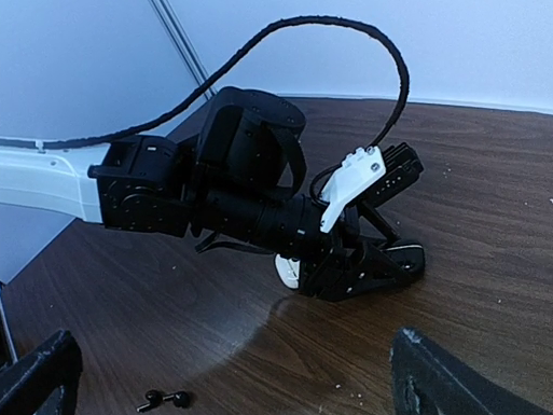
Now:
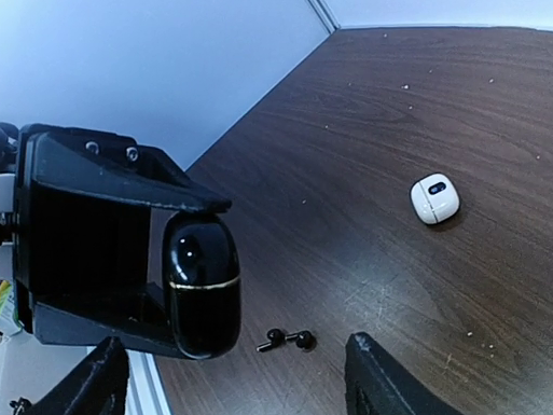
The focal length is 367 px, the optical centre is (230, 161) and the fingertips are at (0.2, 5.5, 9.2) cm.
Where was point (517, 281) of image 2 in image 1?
[380, 336]
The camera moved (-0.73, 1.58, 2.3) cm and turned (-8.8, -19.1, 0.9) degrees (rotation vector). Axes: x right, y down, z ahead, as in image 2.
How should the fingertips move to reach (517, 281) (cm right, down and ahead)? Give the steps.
In image 1: (380, 336)
Lens distortion: too large to triangulate
Depth ≈ 22.1 cm
Right of the camera ≈ 23.3 cm
Down from the camera ≈ 9.7 cm
Offset = (right, down, depth) - fingertips = (23.3, 9.7, 22.1) - (0.2, 5.5, 9.2) = (23.1, 4.2, 12.9) cm
Would closing now pinch that exact spot? no
